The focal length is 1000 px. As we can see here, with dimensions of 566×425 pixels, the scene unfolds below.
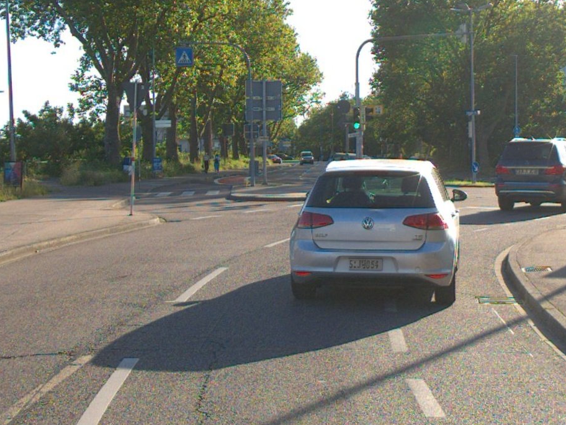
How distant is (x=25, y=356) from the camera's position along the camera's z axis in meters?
7.82

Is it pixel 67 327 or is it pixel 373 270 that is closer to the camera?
pixel 67 327

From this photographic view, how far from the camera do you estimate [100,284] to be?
39.6 feet

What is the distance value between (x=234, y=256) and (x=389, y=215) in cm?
550

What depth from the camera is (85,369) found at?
7292 mm

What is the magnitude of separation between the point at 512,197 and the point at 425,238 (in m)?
16.6

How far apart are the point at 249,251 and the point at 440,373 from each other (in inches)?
346

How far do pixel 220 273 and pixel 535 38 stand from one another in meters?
66.8

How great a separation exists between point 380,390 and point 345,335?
2.06 meters

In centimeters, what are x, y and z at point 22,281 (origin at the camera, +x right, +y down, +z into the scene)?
(-328, 82, 1269)

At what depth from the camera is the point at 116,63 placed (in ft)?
194

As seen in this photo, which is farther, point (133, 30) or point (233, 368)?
point (133, 30)

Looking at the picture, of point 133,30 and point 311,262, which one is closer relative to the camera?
point 311,262

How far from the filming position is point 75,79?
59.7m

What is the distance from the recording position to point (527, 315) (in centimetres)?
985

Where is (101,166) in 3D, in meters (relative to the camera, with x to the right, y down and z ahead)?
(-10.53, -2.53, 58.01)

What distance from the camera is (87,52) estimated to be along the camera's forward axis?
59314 mm

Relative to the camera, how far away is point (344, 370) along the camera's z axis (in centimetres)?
721

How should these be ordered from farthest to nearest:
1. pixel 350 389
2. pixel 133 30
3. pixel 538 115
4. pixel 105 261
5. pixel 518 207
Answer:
pixel 538 115
pixel 133 30
pixel 518 207
pixel 105 261
pixel 350 389

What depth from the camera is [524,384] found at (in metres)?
6.85

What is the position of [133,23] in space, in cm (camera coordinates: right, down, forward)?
(-892, -1072, 5918)

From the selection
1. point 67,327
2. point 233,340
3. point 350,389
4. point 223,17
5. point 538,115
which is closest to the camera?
point 350,389

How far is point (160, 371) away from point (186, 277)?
17.6 ft
